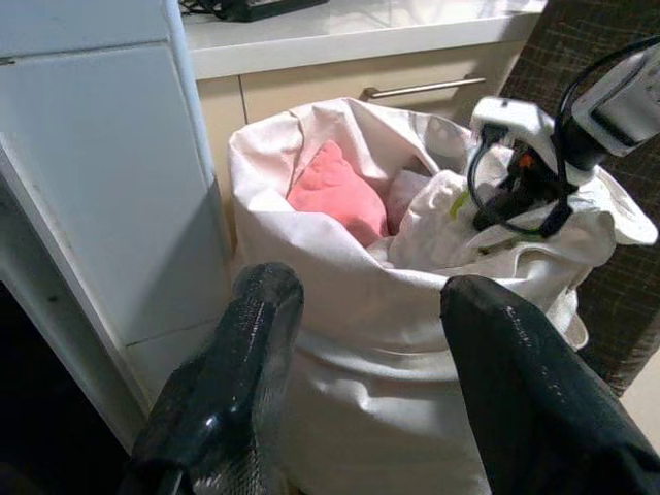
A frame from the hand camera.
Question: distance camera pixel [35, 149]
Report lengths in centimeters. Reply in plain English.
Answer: In this image, the depth of pixel [35, 149] is roughly 31.3 cm.

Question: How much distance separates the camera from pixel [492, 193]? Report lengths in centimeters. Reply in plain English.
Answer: The range from the camera to pixel [492, 193] is 38.7 cm.

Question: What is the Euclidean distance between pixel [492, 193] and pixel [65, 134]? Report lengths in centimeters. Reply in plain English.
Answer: The distance from pixel [492, 193] to pixel [65, 134] is 35.9 cm.

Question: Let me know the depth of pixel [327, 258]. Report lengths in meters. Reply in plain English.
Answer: In this image, the depth of pixel [327, 258] is roughly 0.300 m.

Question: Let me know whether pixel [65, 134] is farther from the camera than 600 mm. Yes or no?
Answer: No

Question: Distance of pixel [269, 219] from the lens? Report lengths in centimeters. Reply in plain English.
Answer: The z-distance from the camera to pixel [269, 219] is 32.0 cm.

